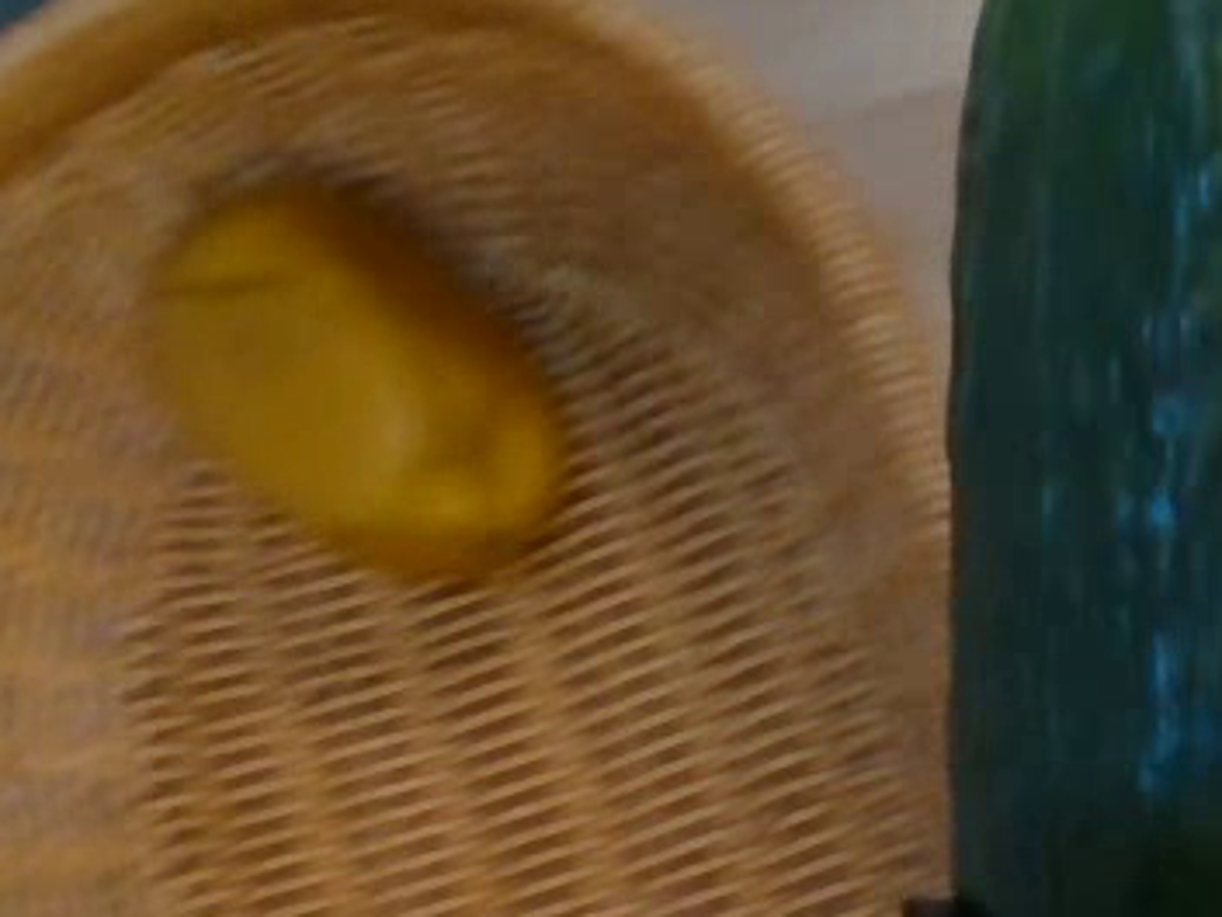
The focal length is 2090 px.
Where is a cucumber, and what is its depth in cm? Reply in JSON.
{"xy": [1161, 175], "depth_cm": 15.6}
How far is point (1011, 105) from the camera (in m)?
0.164
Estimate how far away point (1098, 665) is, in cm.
16.1
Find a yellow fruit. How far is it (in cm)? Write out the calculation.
Pixel: (328, 356)
Endpoints: (188, 233), (529, 540)
Apparent size = √((529 - 188)² + (540 - 233)²) = 459 px
Actual size ≈ 8.7 cm
Depth = focal length · actual size / apparent size = 2090 · 8.7 / 459 = 39.6 cm
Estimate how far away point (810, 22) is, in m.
0.424
